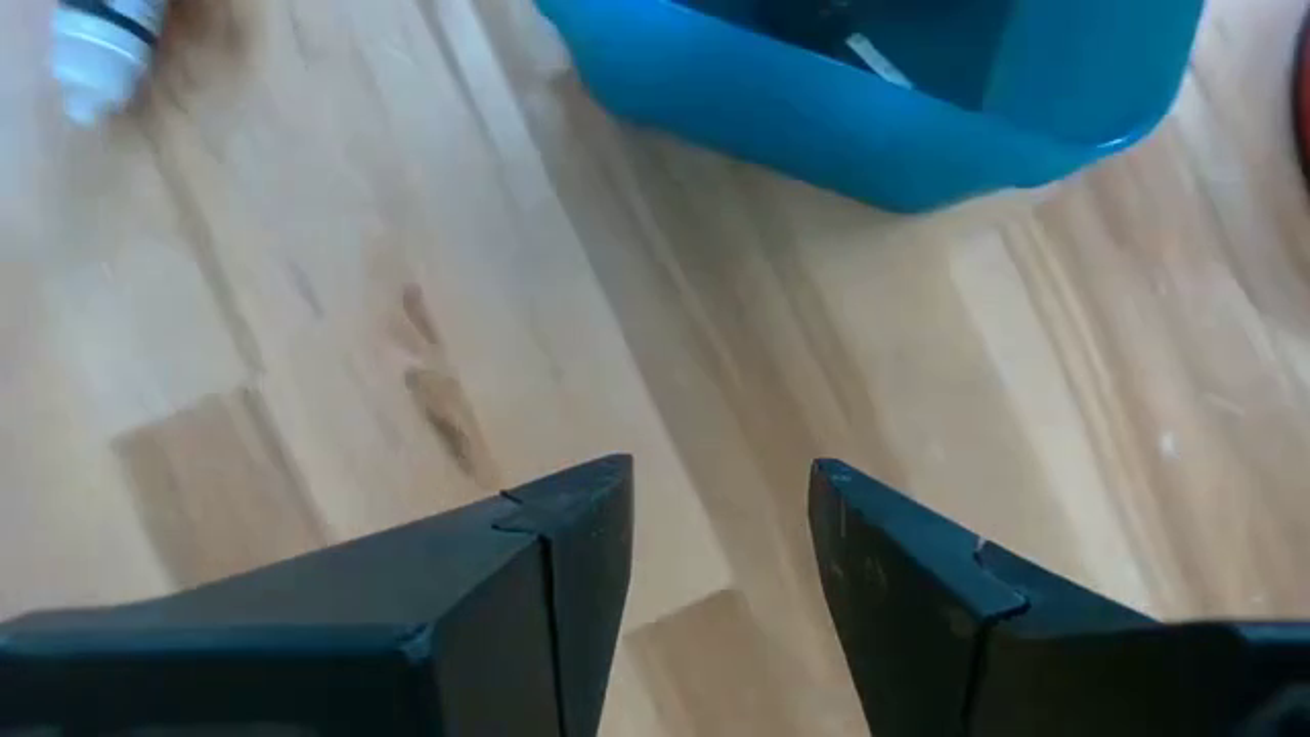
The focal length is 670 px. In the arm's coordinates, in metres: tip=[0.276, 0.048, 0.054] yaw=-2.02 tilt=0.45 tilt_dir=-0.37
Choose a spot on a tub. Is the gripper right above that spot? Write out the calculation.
Tub: at (860, 123)
Going straight down, the gripper lands at: (717, 461)
Gap right in the image ≈ 0.027 m
Gap up in the image ≈ 0.068 m
Image right, in the arm's axes = (cos(yaw), sin(yaw)) = (cos(-2.02), sin(-2.02)) = (-0.434, -0.901)
Image up, in the arm's axes = (-sin(yaw), cos(yaw)) = (0.901, -0.434)
Move = gap right * image right + gap up * image up = 0.027 * (-0.434, -0.901) + 0.068 * (0.901, -0.434) = (0.050, -0.054) m
Target = tip + move = (0.276, 0.048) + (0.050, -0.054) = (0.326, -0.006) m
Length of the move = sqrt(0.050^2 + (-0.054)^2) = 0.074 m
Lined up (within 0.02 m)? 0.074 >= 0.02, so no
